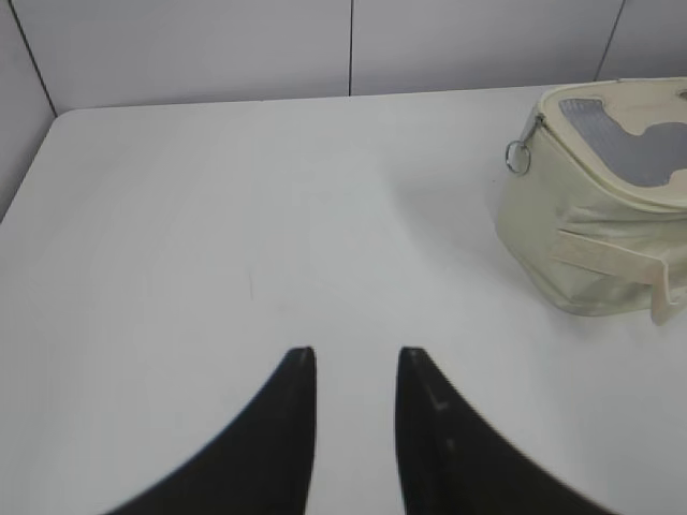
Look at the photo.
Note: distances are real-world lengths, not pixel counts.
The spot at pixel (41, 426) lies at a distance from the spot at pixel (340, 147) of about 0.403 m.
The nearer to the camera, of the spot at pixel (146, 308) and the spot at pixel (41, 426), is the spot at pixel (41, 426).
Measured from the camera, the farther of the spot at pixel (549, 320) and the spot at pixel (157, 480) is the spot at pixel (549, 320).
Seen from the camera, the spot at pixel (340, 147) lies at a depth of 0.620 m.
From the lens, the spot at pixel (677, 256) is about 0.379 m away.
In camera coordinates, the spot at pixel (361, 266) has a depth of 0.477 m.
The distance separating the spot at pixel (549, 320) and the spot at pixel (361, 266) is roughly 0.163 m.
